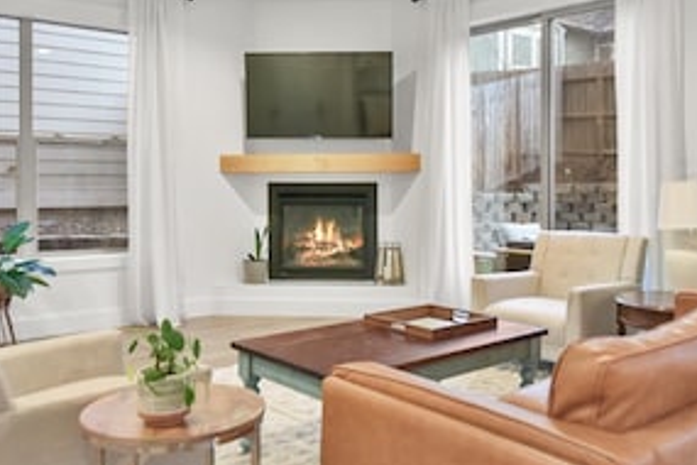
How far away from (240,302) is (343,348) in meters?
3.33

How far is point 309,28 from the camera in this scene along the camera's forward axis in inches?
257

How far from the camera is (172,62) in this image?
599 centimetres

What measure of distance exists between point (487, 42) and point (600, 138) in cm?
137

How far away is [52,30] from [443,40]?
120 inches

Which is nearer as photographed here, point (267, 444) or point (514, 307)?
point (267, 444)

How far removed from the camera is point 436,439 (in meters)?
1.66

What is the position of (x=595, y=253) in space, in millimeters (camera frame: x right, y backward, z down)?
(1518, -4557, 119)

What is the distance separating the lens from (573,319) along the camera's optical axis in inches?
151

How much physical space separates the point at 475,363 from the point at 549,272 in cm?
173

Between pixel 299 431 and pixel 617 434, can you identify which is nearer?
pixel 617 434

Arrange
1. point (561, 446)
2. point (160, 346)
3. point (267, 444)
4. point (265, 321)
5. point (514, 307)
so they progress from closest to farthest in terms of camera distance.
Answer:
point (561, 446) < point (160, 346) < point (267, 444) < point (514, 307) < point (265, 321)

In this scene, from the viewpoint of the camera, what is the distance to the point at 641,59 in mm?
4581

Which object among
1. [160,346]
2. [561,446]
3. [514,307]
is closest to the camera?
[561,446]

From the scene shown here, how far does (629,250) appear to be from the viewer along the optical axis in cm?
448

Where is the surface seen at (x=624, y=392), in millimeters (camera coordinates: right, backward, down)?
(554, -1503, 316)

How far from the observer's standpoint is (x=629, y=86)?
469 cm

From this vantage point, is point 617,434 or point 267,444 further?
point 267,444

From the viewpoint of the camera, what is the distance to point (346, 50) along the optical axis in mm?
6445

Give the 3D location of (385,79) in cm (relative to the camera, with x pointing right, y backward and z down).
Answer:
(32, -630, -131)

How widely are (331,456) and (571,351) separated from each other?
2.32 ft

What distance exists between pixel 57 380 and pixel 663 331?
79.9 inches

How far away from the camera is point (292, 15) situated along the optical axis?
257 inches
